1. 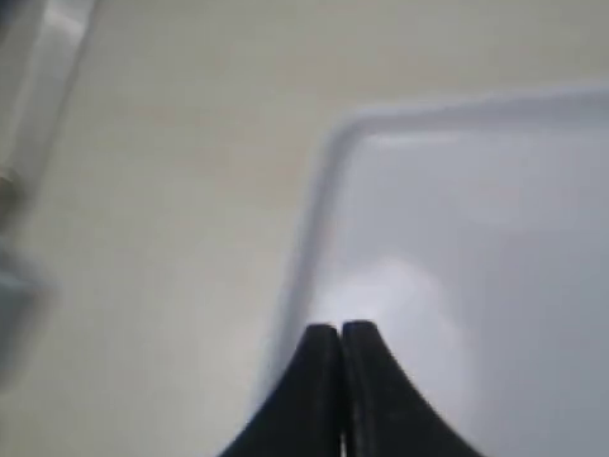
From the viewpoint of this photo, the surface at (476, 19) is 353mm away.
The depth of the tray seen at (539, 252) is 262mm.
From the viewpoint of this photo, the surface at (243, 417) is 312mm away.
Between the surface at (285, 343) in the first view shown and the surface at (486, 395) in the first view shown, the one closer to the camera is the surface at (486, 395) in the first view shown.
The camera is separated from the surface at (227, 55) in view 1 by 493mm.
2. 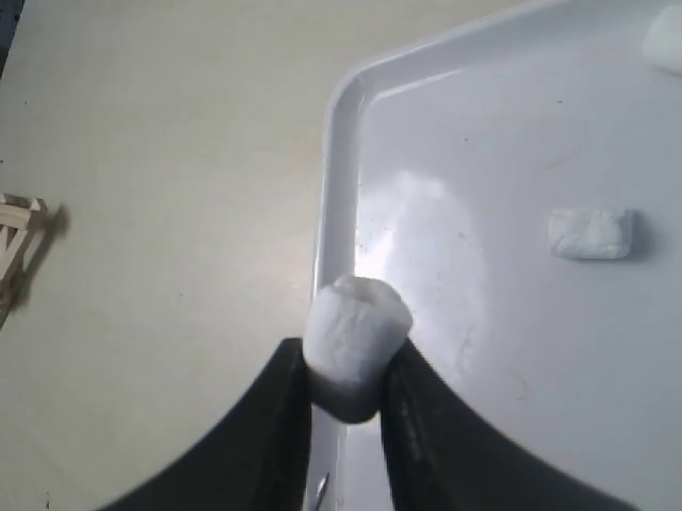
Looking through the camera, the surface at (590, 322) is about 195mm away.
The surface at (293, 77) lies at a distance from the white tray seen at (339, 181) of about 92mm.
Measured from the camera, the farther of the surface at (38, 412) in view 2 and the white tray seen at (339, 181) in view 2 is the surface at (38, 412) in view 2.
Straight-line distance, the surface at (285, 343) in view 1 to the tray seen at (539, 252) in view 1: 129mm.
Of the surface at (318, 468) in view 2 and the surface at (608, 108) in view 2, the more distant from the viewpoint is the surface at (318, 468) in view 2.
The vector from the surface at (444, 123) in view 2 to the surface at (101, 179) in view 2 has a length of 333mm.
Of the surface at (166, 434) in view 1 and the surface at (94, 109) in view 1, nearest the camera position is the surface at (166, 434) in view 1.
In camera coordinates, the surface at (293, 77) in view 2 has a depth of 334mm.
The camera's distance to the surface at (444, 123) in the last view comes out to 254mm.
